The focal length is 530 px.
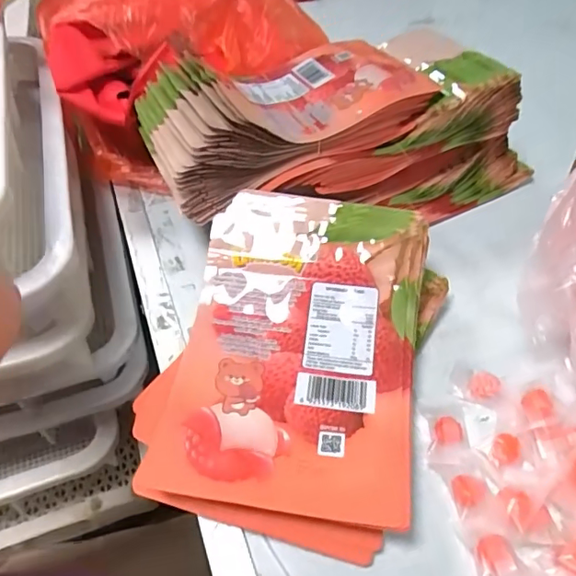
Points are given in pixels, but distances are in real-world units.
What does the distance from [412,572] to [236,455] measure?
0.420ft

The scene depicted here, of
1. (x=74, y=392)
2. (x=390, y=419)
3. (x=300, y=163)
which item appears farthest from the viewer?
(x=74, y=392)

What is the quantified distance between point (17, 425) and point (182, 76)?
366 millimetres

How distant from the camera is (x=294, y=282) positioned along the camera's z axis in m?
0.407

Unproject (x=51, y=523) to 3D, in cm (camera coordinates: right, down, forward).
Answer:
(-23.6, 23.4, 52.9)

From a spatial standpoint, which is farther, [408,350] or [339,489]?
[408,350]

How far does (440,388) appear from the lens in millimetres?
405

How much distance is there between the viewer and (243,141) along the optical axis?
0.439 m

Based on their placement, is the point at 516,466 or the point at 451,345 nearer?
the point at 516,466

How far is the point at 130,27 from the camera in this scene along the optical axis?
58.3 cm

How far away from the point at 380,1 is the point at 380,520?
0.869 m

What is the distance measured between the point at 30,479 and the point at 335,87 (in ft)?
1.598

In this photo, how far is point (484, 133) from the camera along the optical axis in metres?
0.519

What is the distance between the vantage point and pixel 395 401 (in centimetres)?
36.2

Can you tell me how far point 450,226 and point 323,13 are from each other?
1.860ft

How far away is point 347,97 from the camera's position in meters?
0.500

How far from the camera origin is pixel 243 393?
1.205 ft

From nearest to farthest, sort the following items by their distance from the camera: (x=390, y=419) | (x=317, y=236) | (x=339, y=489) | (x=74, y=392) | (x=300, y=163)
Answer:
(x=339, y=489) → (x=390, y=419) → (x=317, y=236) → (x=300, y=163) → (x=74, y=392)

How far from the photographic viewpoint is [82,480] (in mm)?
592

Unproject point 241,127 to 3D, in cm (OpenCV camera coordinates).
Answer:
(-3.8, -13.0, 43.0)

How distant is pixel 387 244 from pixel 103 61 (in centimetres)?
35.3

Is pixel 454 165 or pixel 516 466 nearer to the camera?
pixel 516 466

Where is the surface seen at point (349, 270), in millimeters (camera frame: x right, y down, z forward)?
(47, -14, 407)
